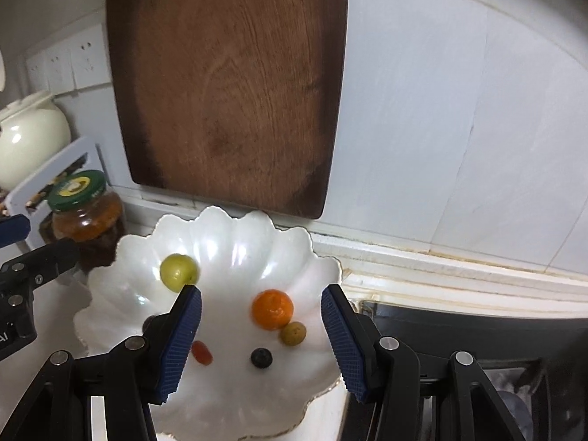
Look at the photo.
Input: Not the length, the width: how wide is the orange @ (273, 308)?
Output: 4.5 centimetres
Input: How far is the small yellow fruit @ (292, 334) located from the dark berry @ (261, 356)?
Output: 3.9 centimetres
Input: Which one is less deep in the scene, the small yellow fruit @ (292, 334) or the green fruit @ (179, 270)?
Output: The small yellow fruit
